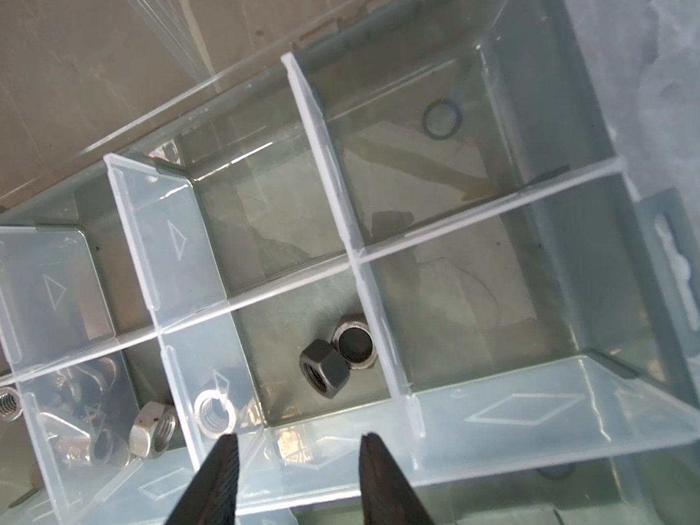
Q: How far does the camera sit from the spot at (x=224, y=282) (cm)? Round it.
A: Approximately 17 cm.
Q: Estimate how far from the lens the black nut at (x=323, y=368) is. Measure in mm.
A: Approximately 142 mm.
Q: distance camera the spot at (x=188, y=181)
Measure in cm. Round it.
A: Maybe 16 cm.
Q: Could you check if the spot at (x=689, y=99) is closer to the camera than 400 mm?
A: yes
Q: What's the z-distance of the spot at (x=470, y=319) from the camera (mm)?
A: It's about 156 mm away.
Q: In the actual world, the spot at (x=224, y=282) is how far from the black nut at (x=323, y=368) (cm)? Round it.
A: Looks like 7 cm.
